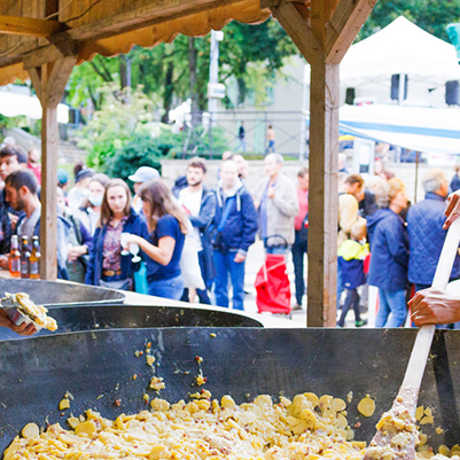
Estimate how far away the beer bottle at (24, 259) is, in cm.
574.2
